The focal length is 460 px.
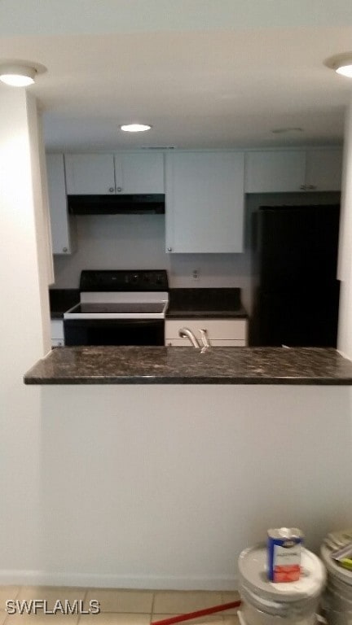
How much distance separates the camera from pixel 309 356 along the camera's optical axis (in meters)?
1.87

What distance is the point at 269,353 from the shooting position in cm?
190

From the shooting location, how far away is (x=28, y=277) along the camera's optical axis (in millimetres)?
1787

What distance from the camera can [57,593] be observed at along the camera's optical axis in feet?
6.36

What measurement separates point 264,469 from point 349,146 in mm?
1336

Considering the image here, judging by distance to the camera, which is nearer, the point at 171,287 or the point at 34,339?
the point at 34,339

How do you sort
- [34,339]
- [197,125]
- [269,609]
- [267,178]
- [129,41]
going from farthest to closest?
1. [267,178]
2. [197,125]
3. [34,339]
4. [269,609]
5. [129,41]

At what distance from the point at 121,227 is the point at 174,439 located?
238cm

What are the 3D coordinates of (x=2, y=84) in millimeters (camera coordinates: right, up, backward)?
(-617, 810, -1622)

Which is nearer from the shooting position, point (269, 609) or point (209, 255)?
point (269, 609)

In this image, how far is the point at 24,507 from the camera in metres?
1.94

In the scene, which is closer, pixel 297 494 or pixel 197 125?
pixel 297 494

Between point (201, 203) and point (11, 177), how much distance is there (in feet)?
6.30

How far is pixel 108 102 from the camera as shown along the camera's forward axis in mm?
1827

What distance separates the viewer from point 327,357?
1.84m

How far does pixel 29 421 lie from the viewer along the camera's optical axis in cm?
188

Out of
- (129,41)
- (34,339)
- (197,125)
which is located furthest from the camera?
(197,125)

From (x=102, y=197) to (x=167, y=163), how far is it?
548 millimetres

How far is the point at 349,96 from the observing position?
5.86ft

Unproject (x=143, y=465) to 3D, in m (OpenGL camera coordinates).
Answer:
(-0.13, -0.63, -1.87)

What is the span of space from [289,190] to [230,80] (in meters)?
1.91

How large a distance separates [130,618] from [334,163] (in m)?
3.00

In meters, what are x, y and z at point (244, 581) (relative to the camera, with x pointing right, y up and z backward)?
(0.24, -0.96, -1.64)
